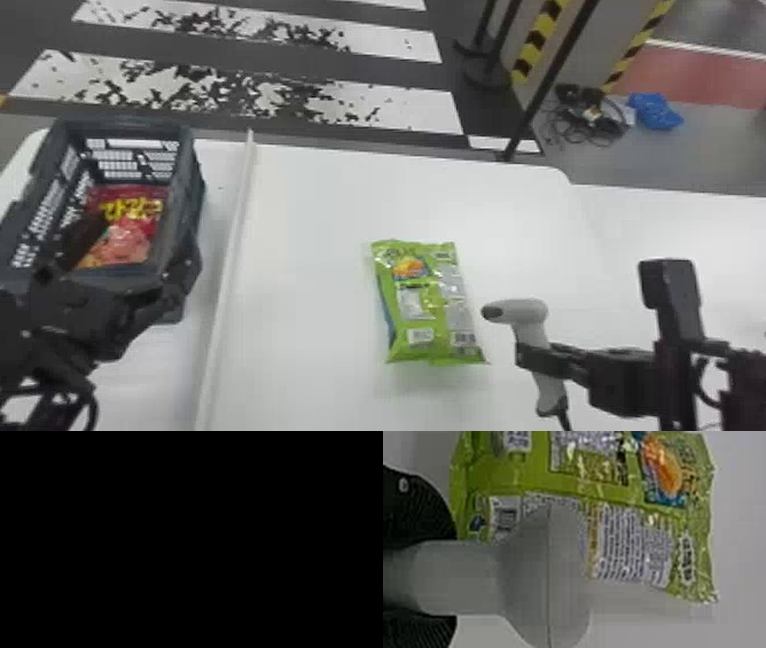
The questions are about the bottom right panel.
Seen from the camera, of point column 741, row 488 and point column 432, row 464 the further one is point column 741, row 488.
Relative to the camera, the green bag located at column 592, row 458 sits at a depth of 0.333 m.
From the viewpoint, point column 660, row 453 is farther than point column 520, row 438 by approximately 0.059 m.
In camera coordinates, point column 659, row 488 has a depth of 0.357 m.
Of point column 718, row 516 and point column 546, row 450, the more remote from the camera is point column 718, row 516.
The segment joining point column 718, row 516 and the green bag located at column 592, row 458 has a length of 0.176 m.
